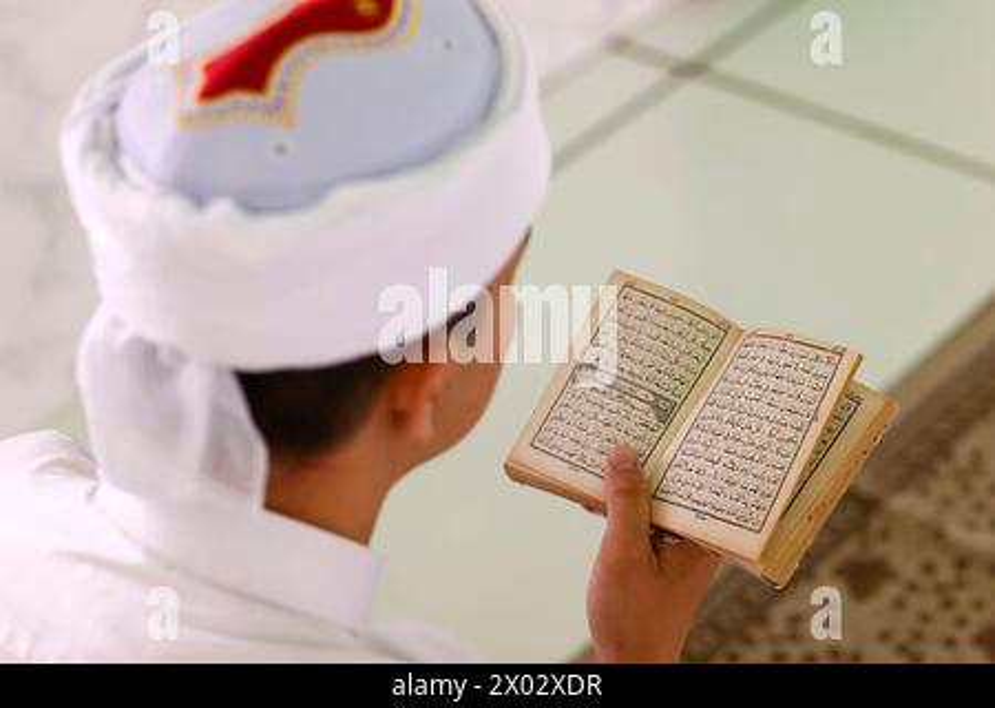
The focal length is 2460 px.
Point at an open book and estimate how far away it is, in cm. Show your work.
Position in the image: (706, 423)
Edges: (551, 383), (861, 463)
Size in the image = sqrt((861 - 551)^2 + (463 - 383)^2) = 320 px
Physical size: about 18.0 cm
Depth = focal length * physical size / size in the image = 2460 * 18.0 / 320 = 138.4 cm
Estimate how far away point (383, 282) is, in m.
1.16
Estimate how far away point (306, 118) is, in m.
1.15
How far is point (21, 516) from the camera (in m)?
1.26
